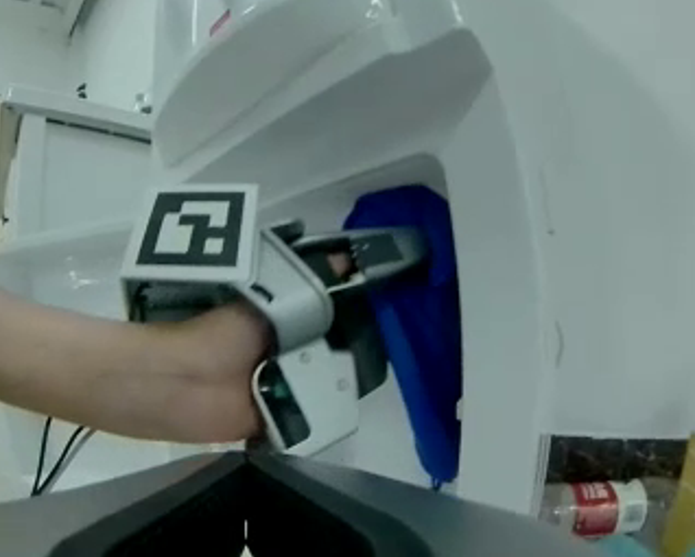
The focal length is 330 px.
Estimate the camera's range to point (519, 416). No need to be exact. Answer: The camera is 150 millimetres from point (519, 416).
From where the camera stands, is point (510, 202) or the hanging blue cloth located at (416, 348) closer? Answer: point (510, 202)
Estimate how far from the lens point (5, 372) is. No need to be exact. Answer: Roughly 102 millimetres.
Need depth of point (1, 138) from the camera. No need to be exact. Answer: 470 millimetres or so.
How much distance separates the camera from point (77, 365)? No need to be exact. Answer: Depth: 117 millimetres.
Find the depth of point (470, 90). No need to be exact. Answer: Maybe 157 millimetres.
